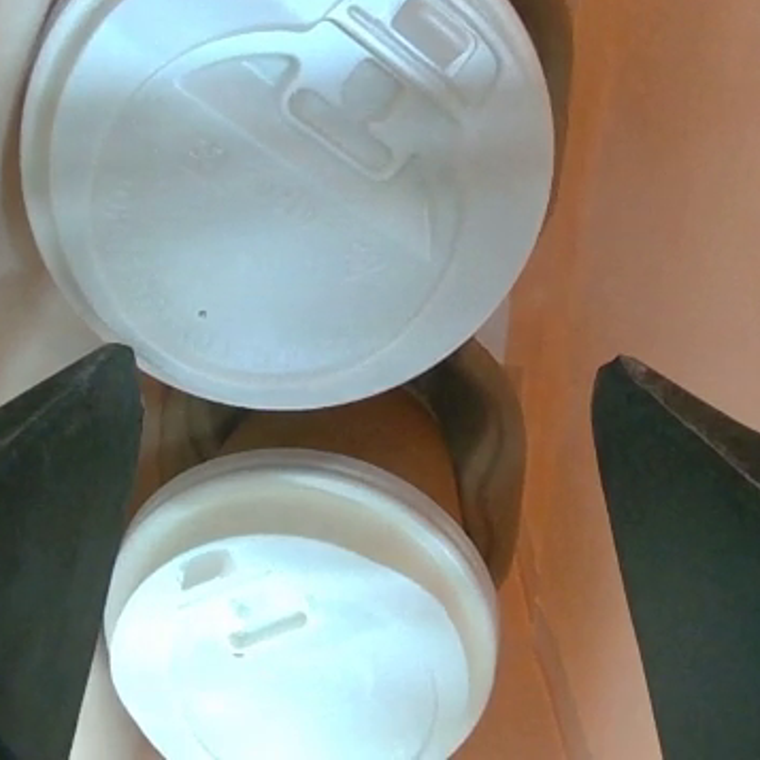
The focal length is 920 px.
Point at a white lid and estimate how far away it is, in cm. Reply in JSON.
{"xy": [290, 101], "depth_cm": 13.8}
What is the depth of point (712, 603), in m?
0.098
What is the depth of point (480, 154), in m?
0.146
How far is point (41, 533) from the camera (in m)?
0.107
